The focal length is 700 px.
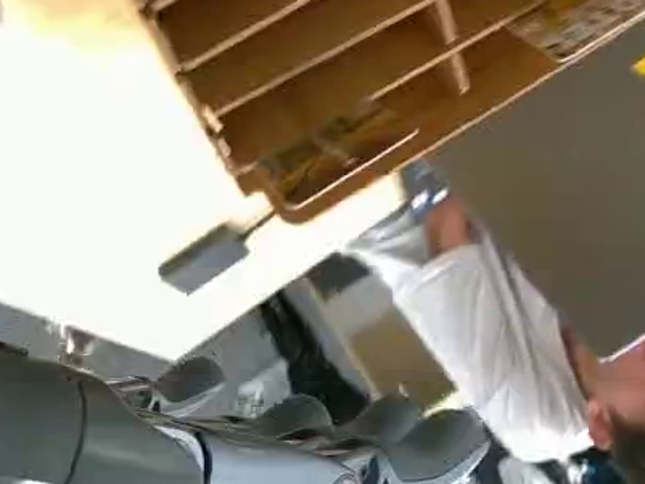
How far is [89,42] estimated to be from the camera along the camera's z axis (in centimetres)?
33.8

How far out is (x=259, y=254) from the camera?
2.114 feet

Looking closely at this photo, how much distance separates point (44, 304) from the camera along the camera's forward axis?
1.670 ft

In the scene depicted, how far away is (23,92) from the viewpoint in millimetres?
339

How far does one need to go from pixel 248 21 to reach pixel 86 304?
1.202 ft

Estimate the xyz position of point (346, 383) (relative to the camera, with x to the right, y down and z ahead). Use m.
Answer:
(0.080, 0.478, 2.364)

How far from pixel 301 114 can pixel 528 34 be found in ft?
0.314

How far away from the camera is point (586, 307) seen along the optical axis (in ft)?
1.262

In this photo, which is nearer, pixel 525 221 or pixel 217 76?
pixel 217 76

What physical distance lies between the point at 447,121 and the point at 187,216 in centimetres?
27.1

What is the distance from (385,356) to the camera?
9.085ft

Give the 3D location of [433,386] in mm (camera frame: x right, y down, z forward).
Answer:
(414, 542, 2630)

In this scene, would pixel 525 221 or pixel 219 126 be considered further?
pixel 525 221

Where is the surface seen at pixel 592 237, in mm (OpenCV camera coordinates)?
(155, -3, 403)

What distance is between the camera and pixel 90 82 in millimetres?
361

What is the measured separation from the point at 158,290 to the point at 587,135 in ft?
1.171

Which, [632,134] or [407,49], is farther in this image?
[632,134]

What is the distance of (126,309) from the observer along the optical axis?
586mm

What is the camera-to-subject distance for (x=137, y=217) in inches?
19.12

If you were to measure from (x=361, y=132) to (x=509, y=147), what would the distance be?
0.720 feet

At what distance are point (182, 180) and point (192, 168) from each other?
14 millimetres
